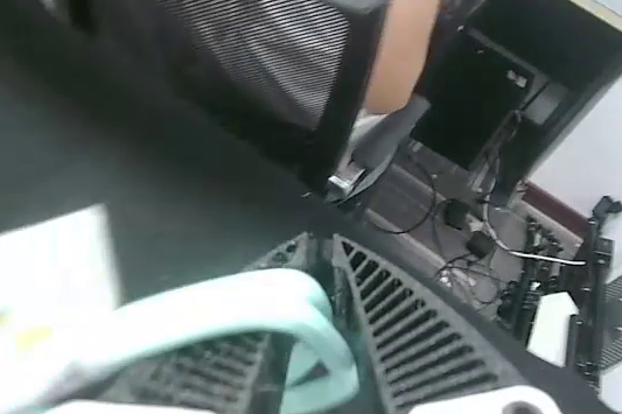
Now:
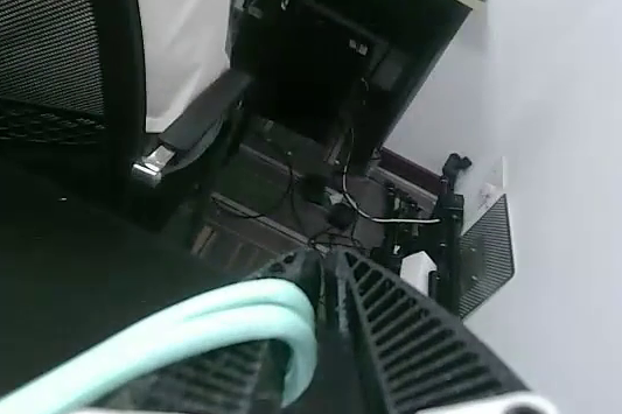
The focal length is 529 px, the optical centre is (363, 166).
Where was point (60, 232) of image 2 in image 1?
[304, 219]
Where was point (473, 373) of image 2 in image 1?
on the gripper
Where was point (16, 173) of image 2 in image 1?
[272, 167]
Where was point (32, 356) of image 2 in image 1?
hidden
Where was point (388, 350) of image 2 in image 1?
on the gripper
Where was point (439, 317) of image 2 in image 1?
on the gripper
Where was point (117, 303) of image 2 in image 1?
hidden
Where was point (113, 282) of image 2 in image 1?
hidden
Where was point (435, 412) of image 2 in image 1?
on the gripper
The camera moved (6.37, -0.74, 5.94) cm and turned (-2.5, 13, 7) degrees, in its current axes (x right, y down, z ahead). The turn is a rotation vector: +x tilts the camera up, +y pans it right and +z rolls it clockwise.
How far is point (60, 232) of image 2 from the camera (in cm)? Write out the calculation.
In image 1: (304, 219)
Lens distortion: small
Without the rotation = (304, 219) rotated by (2.5, -13, -7) degrees = (184, 213)
Disparity in x = 184 - 60 = 124 px
Pixels from centre = 184 - 363 = -179 px
Depth = (focal length * move right - pixels from centre * move ahead) / disparity = (529 * 6.37 - (-179) * 5.94) / 124 = (3369.73 - (-1063.26)) / 124 = 4432.99 / 124 = 35.7 cm
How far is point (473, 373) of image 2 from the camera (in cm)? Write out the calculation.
In image 1: it moves with the camera, so can't triangulate
Estimated depth ~ 8.6 cm
